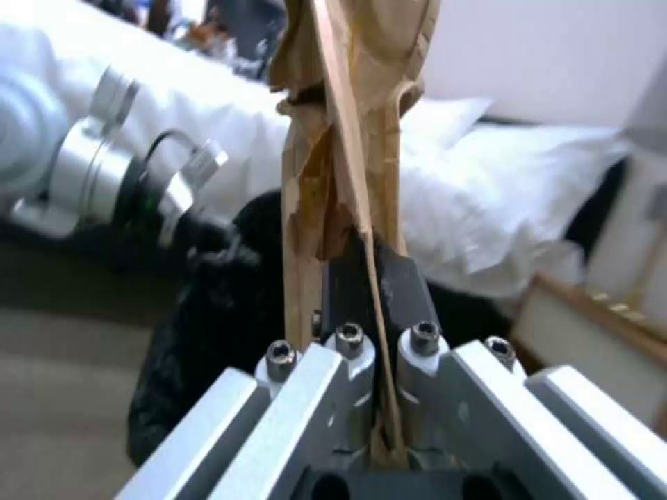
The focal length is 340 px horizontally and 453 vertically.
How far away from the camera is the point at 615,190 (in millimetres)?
1153

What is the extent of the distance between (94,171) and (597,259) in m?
1.451

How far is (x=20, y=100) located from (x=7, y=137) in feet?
0.094

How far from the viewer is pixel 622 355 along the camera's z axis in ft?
2.536

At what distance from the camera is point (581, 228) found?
118.8 cm

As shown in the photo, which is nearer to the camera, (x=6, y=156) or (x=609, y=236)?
(x=6, y=156)

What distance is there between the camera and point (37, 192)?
0.331 metres

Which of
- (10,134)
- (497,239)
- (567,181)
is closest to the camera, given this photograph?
(10,134)

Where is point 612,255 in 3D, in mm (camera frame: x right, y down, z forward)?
(983, 10, 1187)

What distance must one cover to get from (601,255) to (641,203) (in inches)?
6.75

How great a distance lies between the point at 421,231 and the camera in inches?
33.59

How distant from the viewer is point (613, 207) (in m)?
1.160

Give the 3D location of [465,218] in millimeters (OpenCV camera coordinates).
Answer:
(345, -66, 886)

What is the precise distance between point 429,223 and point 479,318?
38.9cm

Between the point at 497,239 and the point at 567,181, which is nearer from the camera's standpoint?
the point at 497,239

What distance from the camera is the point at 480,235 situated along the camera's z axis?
0.882 m

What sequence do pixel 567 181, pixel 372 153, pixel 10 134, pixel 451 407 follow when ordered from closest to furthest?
1. pixel 451 407
2. pixel 372 153
3. pixel 10 134
4. pixel 567 181

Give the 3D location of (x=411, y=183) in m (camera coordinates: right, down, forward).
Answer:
(0.192, -0.128, 0.842)

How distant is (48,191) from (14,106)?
62 millimetres

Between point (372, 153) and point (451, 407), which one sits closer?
point (451, 407)

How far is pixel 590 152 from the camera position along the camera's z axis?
3.740 ft

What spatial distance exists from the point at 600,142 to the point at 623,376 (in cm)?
66.7

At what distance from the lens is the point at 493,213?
876 mm
